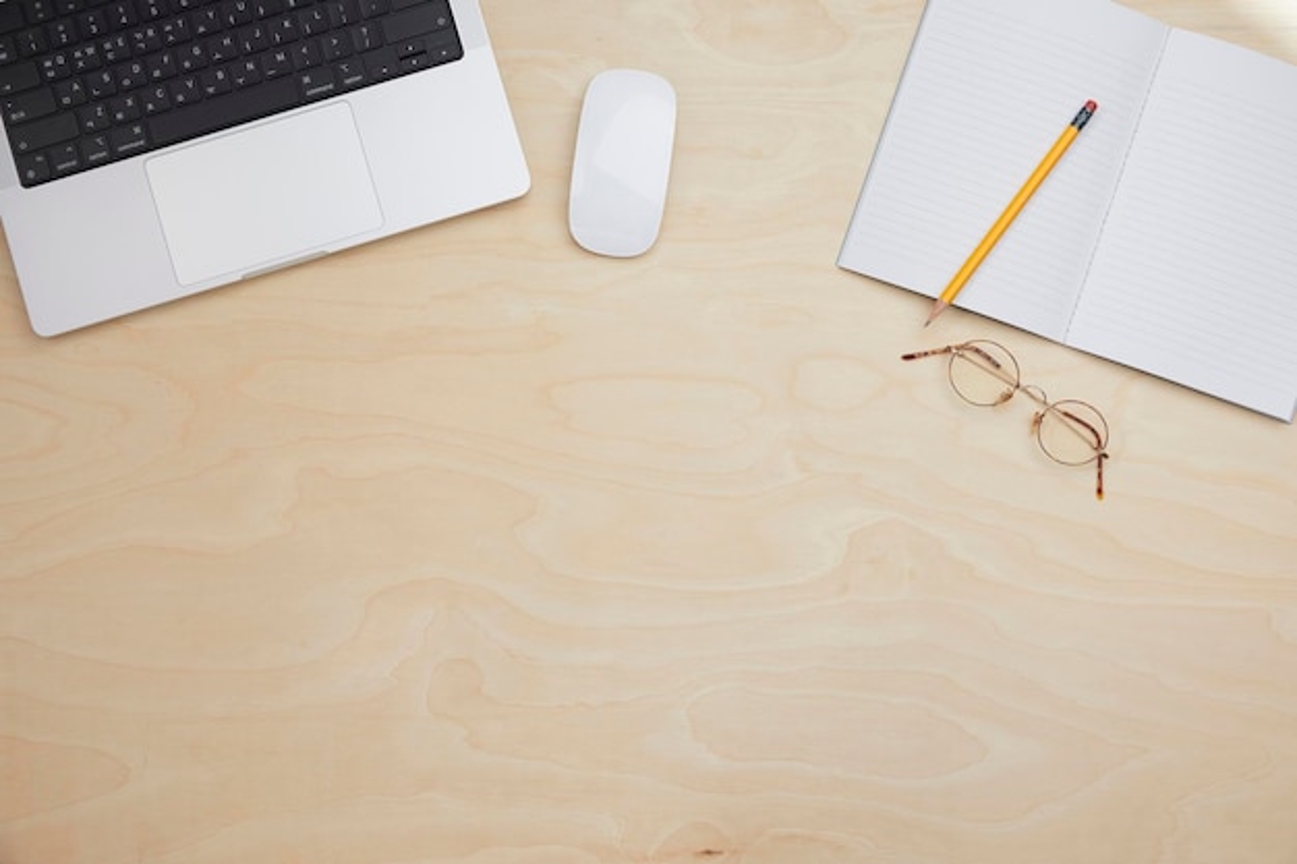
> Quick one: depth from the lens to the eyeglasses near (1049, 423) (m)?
Estimated at 1.065 m.
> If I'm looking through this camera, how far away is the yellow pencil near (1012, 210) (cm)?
105.9 cm from the camera.
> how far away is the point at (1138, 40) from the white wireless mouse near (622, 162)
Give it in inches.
Around 13.0 in.
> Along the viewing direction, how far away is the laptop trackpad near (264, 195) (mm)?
1045 mm, roughly.
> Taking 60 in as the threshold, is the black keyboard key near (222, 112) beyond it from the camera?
No.
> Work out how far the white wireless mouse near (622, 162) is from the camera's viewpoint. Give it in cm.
The depth is 105.5 cm.
